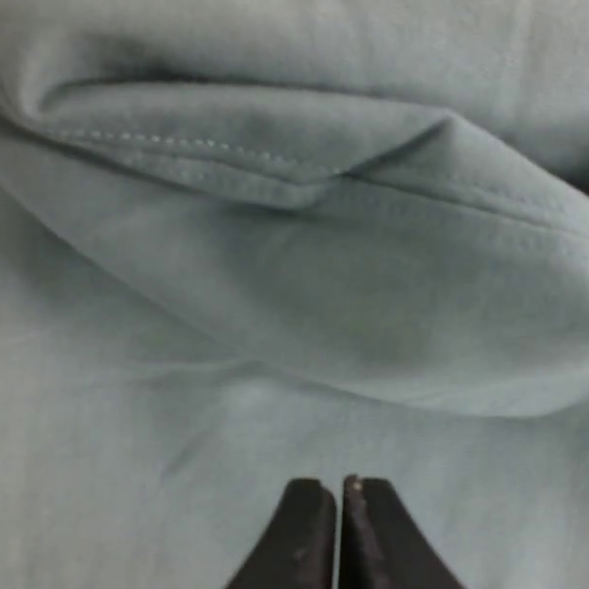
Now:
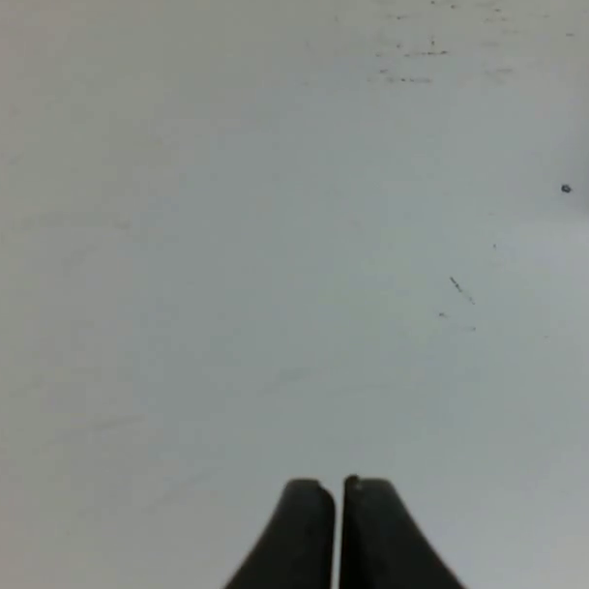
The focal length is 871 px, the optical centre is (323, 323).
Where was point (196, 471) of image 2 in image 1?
out of view
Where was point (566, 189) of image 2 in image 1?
out of view
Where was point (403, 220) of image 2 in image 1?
out of view
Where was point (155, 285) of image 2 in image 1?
out of view
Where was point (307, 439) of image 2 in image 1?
out of view
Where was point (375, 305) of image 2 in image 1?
out of view
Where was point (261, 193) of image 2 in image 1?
out of view
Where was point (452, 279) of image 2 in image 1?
out of view
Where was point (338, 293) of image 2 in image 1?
out of view
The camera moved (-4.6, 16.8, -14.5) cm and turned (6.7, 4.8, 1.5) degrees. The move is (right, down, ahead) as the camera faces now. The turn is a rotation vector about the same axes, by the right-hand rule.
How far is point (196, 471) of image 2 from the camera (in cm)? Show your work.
Same point in image 1: out of view, so can't triangulate
Estimated depth ≈ 32.0 cm
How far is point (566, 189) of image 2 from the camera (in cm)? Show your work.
Same point in image 1: out of view, so can't triangulate
Estimated depth ≈ 35.5 cm
